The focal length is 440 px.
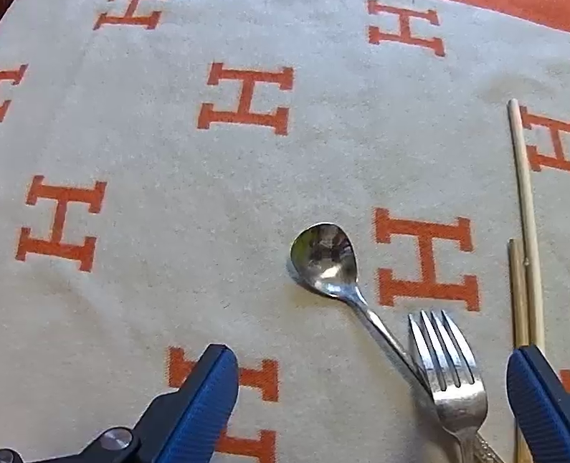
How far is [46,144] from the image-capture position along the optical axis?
212 mm

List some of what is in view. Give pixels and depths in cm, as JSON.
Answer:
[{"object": "orange-and-cream cloth", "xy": [155, 155], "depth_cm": 20.8}, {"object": "fork", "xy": [448, 384], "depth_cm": 15.3}, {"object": "small steel spoon", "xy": [323, 255], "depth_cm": 18.0}]

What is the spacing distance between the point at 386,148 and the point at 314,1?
0.116 m

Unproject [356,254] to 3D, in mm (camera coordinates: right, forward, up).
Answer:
(31, 189, -10)

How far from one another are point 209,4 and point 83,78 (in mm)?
89

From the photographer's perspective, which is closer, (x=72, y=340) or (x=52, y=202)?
(x=72, y=340)

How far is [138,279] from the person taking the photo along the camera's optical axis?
0.186 metres

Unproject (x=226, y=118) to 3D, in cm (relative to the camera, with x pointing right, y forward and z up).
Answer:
(-3.1, 21.5, 5.6)

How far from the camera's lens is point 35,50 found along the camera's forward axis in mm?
240

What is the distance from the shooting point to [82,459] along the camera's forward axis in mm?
72

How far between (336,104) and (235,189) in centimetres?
6.9

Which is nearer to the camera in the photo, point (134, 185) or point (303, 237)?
point (303, 237)

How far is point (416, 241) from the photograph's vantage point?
191 millimetres

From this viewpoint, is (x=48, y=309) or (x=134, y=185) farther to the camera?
(x=134, y=185)

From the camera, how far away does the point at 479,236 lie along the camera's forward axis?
0.192 m

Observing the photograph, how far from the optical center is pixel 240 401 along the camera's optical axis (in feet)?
0.549

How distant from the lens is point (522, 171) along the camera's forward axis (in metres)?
0.203
